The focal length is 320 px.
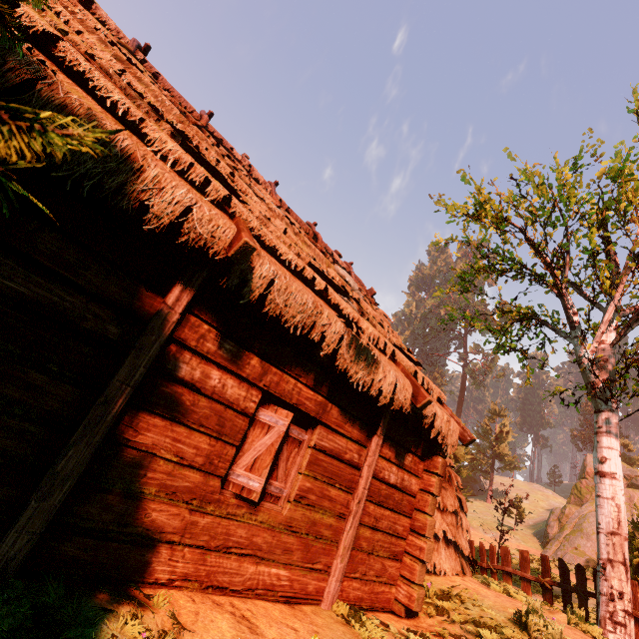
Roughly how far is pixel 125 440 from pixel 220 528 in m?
1.54

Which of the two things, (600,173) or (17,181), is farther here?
(600,173)

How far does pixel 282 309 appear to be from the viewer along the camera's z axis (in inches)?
158

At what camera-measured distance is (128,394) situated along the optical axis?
308 centimetres

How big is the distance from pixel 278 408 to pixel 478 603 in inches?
233

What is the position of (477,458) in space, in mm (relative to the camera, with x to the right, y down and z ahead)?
(26577, 23391, 53656)

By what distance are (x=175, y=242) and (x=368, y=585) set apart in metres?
6.02

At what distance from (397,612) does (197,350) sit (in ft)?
18.8

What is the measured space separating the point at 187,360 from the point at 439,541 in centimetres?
761

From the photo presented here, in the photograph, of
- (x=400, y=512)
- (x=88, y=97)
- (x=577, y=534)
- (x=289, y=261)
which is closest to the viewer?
(x=88, y=97)

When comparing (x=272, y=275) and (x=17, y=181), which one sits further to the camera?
(x=272, y=275)

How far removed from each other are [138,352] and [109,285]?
71 centimetres

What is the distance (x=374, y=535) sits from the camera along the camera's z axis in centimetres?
543

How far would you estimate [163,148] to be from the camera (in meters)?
3.56

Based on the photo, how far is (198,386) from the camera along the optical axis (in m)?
3.62

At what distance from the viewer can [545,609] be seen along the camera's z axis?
28.5 ft

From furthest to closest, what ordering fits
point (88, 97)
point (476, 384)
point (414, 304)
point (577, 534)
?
1. point (414, 304)
2. point (476, 384)
3. point (577, 534)
4. point (88, 97)

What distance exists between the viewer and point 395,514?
19.2ft

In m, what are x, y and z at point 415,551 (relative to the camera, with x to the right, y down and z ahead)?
(1.75, 4.22, 5.81)

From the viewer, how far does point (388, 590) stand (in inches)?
219

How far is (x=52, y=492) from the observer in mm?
2666

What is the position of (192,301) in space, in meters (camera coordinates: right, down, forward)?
(-1.45, -0.21, 3.64)

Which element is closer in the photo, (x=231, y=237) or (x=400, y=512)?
(x=231, y=237)
